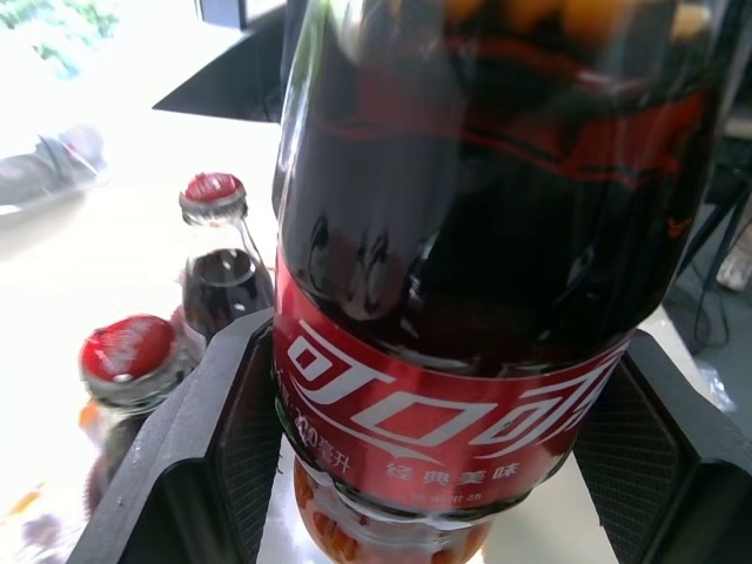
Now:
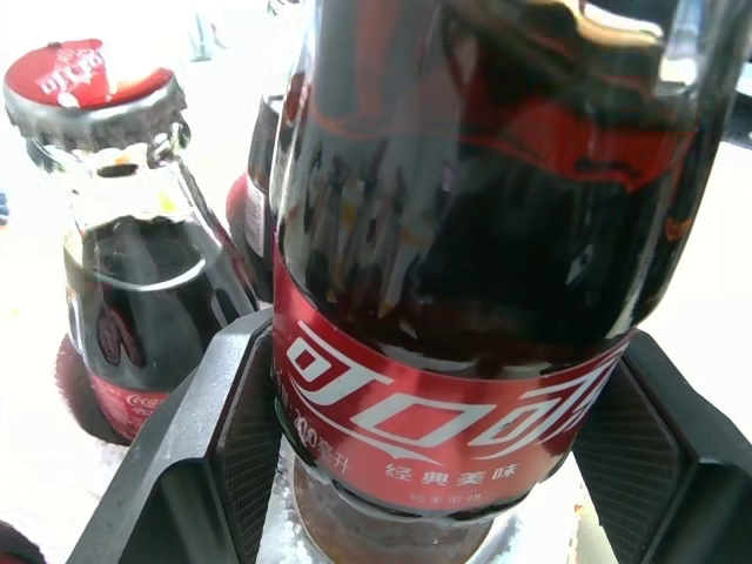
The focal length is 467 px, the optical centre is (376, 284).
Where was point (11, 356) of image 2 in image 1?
[46, 510]
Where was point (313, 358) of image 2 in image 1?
on the gripper
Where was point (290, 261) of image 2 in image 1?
on the gripper
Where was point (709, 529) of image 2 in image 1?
on the gripper
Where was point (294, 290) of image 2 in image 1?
on the gripper
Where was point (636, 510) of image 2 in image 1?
on the gripper
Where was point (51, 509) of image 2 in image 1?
out of view
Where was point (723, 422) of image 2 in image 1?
on the gripper
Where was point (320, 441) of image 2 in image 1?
on the gripper
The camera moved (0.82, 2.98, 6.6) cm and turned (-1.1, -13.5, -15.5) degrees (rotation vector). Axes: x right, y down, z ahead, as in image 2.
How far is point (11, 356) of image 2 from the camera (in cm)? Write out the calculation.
Match in image 1: (46, 510)
Lens distortion: too large to triangulate
Depth by eye ≈ 13.3 cm
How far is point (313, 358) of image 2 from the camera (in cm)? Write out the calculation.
Match in image 1: it moves with the camera, so can't triangulate
Depth by eye ≈ 6.2 cm
